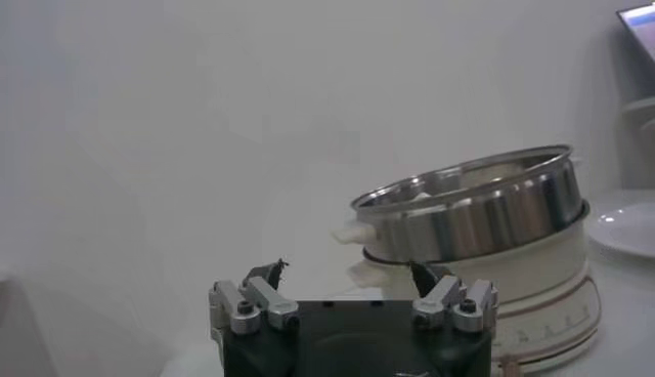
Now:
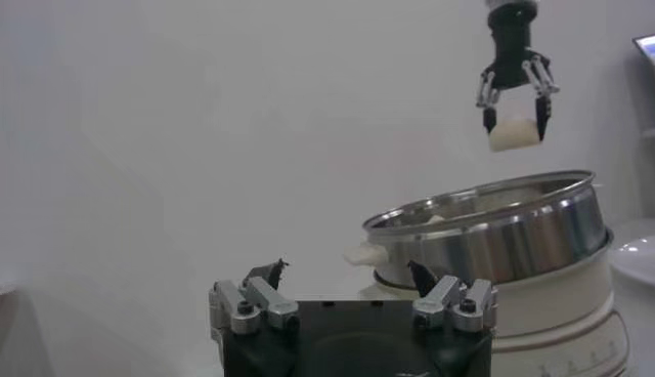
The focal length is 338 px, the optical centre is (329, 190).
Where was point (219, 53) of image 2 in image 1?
[201, 33]
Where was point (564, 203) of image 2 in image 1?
[543, 177]
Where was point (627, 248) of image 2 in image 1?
[605, 219]
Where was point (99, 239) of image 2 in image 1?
[89, 225]
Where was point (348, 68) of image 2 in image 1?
[334, 45]
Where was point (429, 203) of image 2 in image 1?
[415, 181]
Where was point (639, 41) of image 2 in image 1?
[623, 14]
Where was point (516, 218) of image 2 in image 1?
[498, 193]
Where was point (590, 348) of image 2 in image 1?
[565, 313]
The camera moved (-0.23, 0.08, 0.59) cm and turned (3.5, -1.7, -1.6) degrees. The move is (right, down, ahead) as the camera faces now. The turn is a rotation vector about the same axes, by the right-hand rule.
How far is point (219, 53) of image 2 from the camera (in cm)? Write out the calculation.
Same point in image 1: (201, 33)
Lens distortion: small
Corrected for the turn = (201, 33) rotated by (-3.5, 1.7, 1.6) degrees = (219, 56)
Parallax in y = 56 - 53 = 3 px, too small to triangulate
Depth ≈ 69.5 cm
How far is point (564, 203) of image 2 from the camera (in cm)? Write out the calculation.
Same point in image 1: (543, 177)
Lens distortion: small
Corrected for the turn = (543, 177) rotated by (-3.5, 1.7, 1.6) degrees = (557, 204)
Parallax in x = 557 - 564 = -7 px, too small to triangulate
Depth ≈ 30.9 cm
